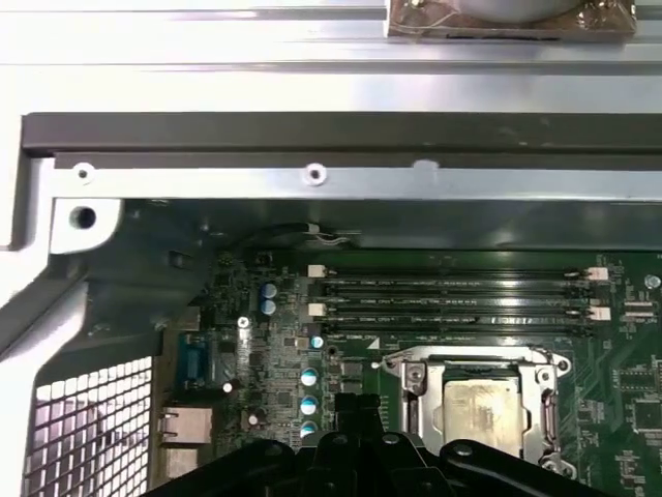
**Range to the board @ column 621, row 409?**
roughly 220 millimeters

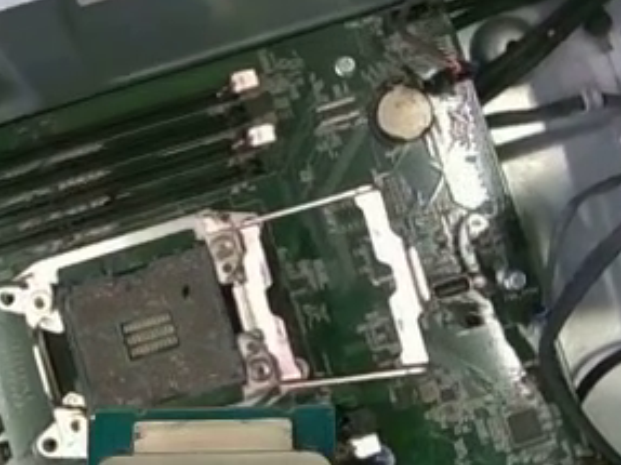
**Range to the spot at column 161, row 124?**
roughly 314 millimeters

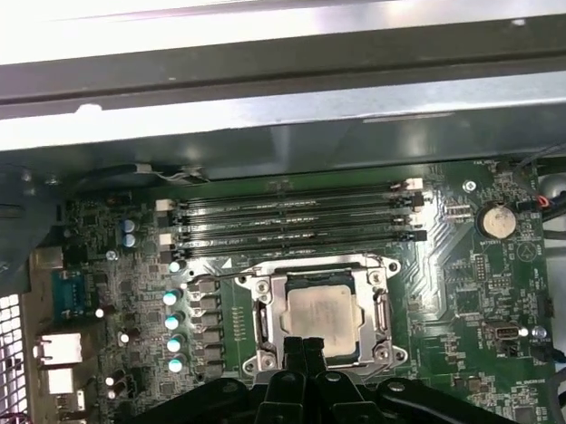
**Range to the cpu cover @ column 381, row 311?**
roughly 218 millimeters

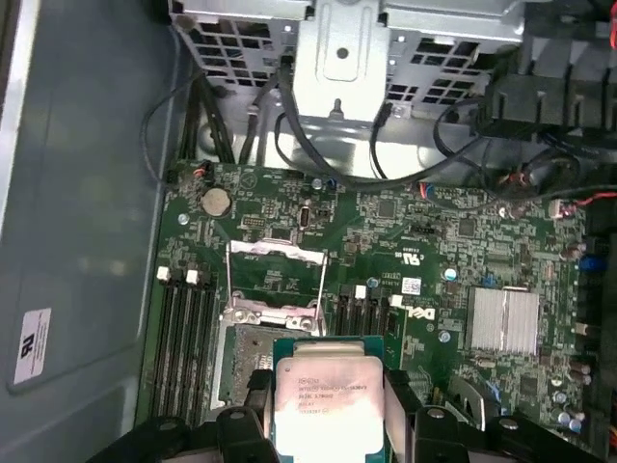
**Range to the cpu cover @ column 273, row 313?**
roughly 263 millimeters

